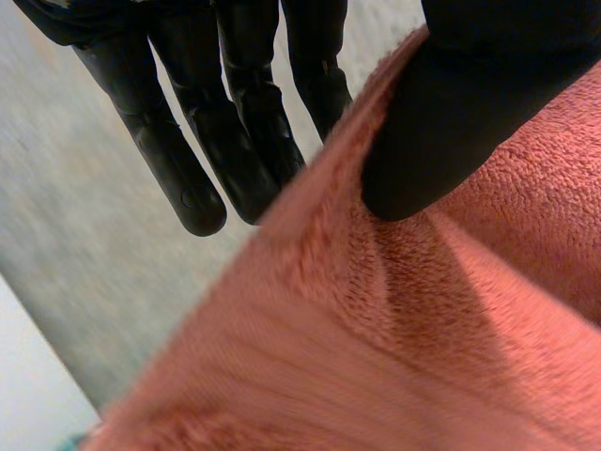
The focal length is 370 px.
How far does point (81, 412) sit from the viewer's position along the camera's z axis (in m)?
0.580

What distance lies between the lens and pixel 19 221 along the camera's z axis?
1.844ft

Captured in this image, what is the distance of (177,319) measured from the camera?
0.638 m

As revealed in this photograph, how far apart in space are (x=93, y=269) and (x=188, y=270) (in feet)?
0.488

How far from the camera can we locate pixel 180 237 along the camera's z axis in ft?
2.042

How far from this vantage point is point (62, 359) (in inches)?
23.56

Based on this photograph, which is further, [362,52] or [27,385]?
[362,52]

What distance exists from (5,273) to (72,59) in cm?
34.5

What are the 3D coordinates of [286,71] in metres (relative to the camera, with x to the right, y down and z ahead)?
(-0.025, -0.271, 0.634)

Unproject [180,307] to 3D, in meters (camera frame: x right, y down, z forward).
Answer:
(-0.209, 0.137, 0.636)

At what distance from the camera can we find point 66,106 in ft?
1.836

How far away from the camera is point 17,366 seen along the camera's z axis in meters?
0.523

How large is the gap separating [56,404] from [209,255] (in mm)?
317

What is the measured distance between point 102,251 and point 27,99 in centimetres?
25.1

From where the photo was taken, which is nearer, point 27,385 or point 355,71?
point 27,385

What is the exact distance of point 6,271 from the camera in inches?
22.23

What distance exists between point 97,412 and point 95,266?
25.2 cm

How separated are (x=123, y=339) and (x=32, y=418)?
15.3 centimetres

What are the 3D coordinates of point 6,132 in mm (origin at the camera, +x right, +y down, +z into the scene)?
(-440, -143, 545)

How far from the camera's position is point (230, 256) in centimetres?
64.9
